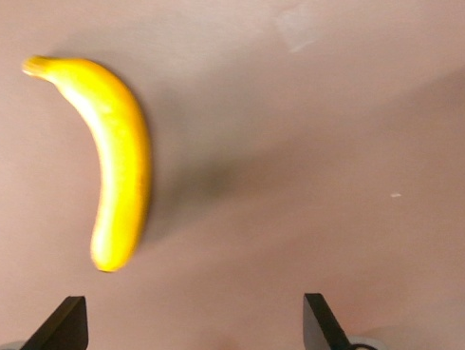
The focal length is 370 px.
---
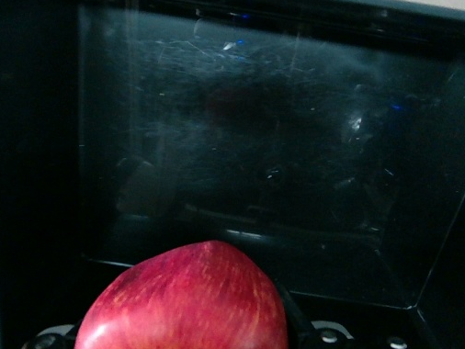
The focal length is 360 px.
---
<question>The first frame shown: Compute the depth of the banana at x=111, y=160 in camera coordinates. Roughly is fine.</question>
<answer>284 mm.</answer>
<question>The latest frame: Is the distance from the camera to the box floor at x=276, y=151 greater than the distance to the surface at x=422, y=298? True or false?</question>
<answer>False.</answer>
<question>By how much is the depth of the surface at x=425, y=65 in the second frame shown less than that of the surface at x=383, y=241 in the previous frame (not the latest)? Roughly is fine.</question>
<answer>108 mm.</answer>
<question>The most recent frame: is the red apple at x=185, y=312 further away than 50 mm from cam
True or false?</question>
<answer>True.</answer>
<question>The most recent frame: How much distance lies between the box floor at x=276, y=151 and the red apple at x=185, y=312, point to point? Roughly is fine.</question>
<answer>182 mm.</answer>
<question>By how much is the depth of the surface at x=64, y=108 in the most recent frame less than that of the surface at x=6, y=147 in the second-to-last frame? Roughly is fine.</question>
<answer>77 mm.</answer>
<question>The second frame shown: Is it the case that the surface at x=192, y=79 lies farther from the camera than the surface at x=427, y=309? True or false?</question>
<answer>False.</answer>
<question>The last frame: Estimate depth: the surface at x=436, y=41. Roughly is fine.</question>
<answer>223 mm.</answer>
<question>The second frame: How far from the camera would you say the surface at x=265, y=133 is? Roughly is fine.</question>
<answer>259 mm.</answer>
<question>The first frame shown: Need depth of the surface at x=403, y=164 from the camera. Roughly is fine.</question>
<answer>318 mm.</answer>
